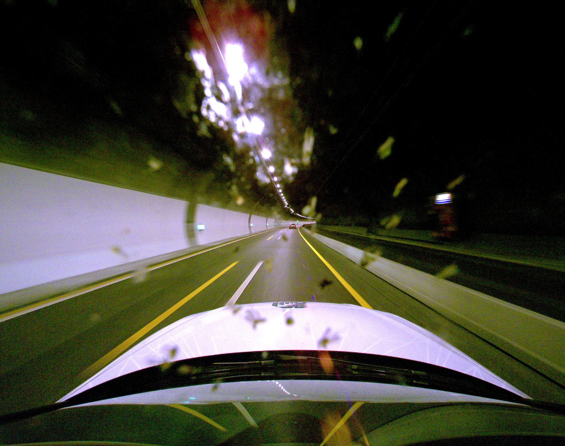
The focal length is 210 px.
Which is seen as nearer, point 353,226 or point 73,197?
point 73,197

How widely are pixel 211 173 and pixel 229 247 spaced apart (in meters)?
5.19

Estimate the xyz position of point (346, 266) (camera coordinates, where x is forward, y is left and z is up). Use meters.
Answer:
(7.33, -2.10, -1.51)

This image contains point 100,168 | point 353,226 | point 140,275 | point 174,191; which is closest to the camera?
point 140,275

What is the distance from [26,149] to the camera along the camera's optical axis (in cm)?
517

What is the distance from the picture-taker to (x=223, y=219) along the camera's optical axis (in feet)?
71.0

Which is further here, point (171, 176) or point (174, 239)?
point (174, 239)

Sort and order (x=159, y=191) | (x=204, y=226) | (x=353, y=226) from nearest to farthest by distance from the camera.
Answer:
(x=159, y=191), (x=204, y=226), (x=353, y=226)

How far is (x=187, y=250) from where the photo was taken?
470 inches

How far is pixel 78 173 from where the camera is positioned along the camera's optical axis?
6558 millimetres

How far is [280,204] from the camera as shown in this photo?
57.2 metres

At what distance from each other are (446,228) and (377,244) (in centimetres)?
396

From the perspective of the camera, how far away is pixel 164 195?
437 inches

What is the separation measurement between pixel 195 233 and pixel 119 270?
8.38 metres

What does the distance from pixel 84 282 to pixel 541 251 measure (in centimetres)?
1537

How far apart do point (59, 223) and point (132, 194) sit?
2.94 metres

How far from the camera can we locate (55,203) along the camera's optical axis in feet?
20.2

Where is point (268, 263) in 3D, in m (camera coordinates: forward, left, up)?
(8.04, 0.71, -1.56)

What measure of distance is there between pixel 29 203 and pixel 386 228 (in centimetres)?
2360

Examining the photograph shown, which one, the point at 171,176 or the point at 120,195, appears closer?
the point at 120,195

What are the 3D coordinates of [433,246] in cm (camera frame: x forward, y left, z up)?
(1247, -866, -144)

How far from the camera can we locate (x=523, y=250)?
8.78 metres

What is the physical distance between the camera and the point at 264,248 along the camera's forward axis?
12.5 metres
